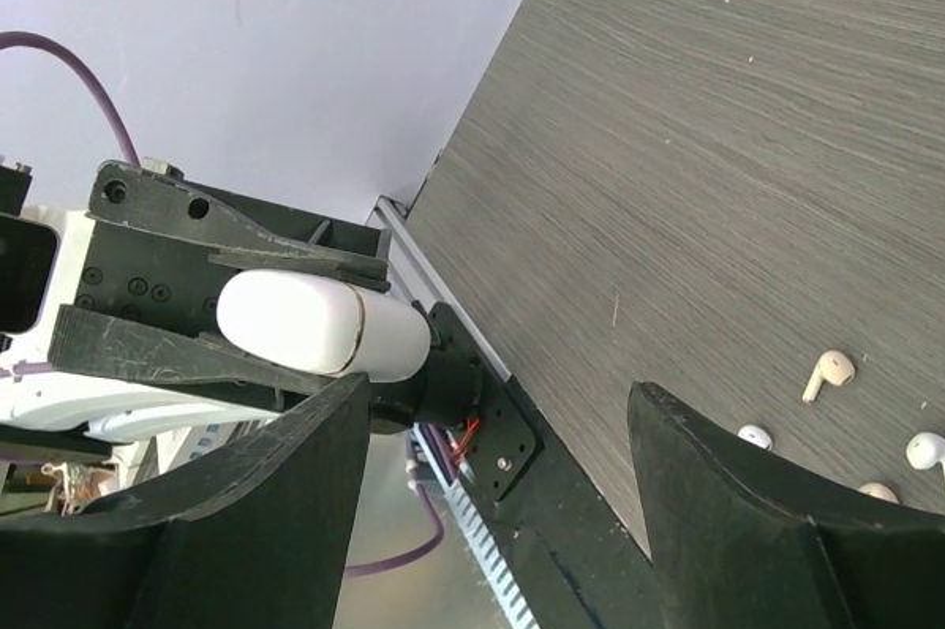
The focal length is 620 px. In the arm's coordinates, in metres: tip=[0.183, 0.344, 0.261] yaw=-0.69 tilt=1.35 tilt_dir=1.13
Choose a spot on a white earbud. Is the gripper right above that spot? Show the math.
White earbud: at (928, 448)
Where the gripper would land: (867, 476)
Offset right in the picture ≈ 0.029 m
Offset up in the picture ≈ 0.010 m
Picture right, in the arm's axes = (cos(yaw), sin(yaw)) = (cos(-0.69), sin(-0.69)) = (0.771, -0.637)
Picture up, in the arm's axes = (-sin(yaw), cos(yaw)) = (0.637, 0.771)
Move = offset right · picture right + offset up · picture up = 0.029 · (0.771, -0.637) + 0.010 · (0.637, 0.771) = (0.029, -0.011) m
Goal = tip + move = (0.183, 0.344) + (0.029, -0.011) = (0.212, 0.333) m
Distance to move = √(0.029² + (-0.011)²) = 0.031 m
Lined up (within 0.02 m)? 0.031 ≥ 0.02, so no
